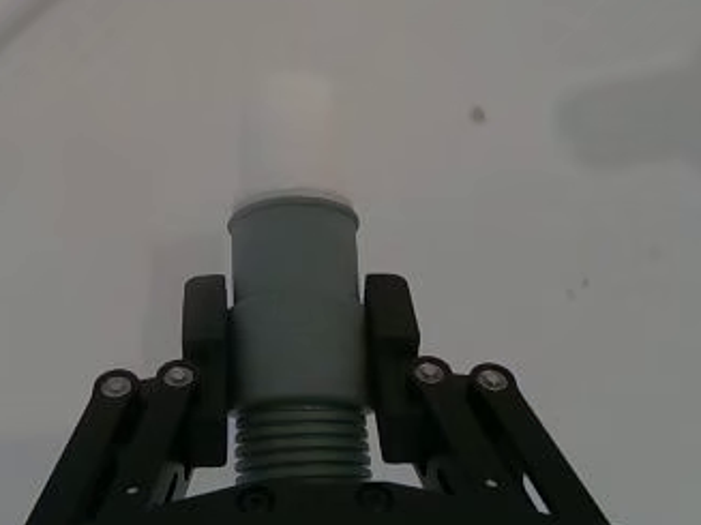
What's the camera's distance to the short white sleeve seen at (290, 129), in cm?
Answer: Approximately 17.7 centimeters.
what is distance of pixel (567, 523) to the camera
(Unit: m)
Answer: Approximately 0.116 meters.
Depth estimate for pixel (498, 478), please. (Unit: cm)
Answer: Approximately 13.3 centimeters.
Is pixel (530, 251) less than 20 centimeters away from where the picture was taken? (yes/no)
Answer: No.
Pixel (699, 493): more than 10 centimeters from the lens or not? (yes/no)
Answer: Yes.
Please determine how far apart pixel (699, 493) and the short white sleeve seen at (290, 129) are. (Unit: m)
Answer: Approximately 0.132 meters.
